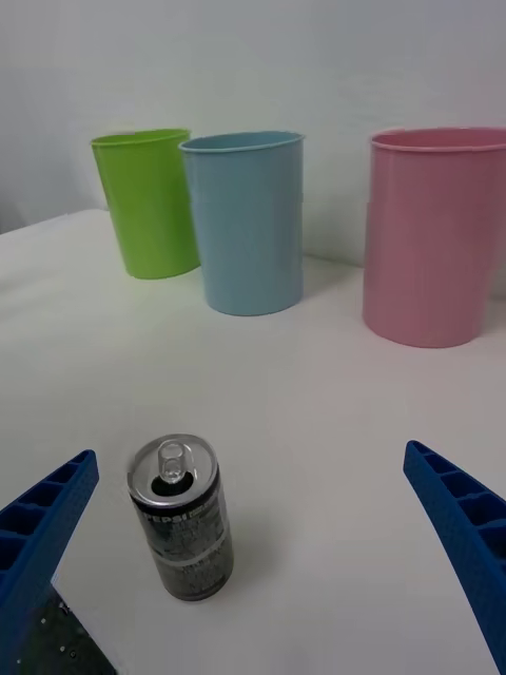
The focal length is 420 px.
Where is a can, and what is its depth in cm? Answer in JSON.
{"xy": [182, 517], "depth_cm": 22.0}
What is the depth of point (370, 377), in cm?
45.7
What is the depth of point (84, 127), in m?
1.036
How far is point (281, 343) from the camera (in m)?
0.526
